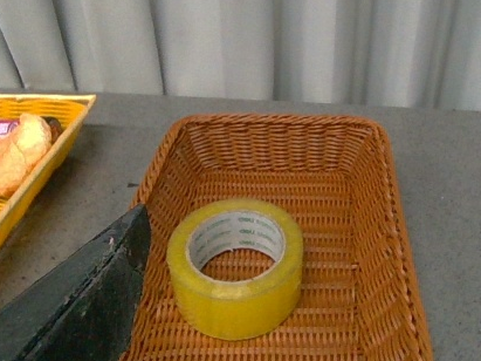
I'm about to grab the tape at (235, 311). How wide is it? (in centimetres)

That'd be about 10.1 cm.

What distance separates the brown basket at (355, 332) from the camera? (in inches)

Looks like 14.7 in.

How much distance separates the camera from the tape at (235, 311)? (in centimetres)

I'd estimate 34.3 cm.

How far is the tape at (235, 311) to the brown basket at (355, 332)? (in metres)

My estimate is 0.101 m.

